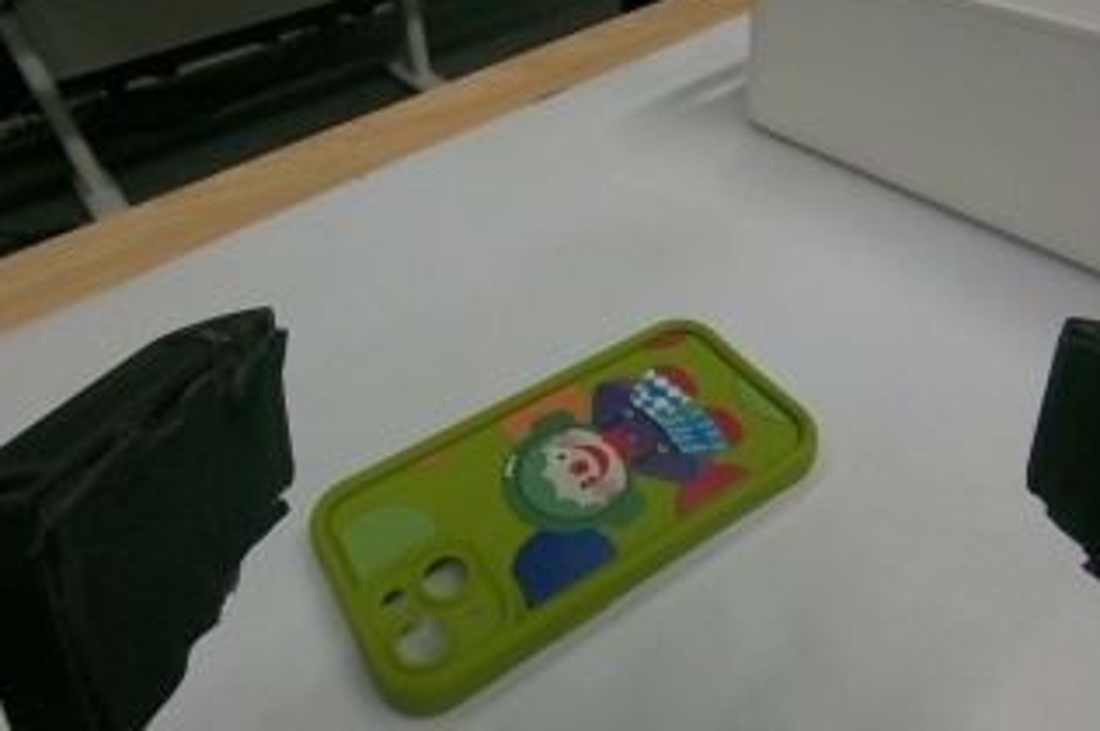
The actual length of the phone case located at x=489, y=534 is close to 14.8 cm.
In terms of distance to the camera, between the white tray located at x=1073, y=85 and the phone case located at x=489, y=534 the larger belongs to the white tray.
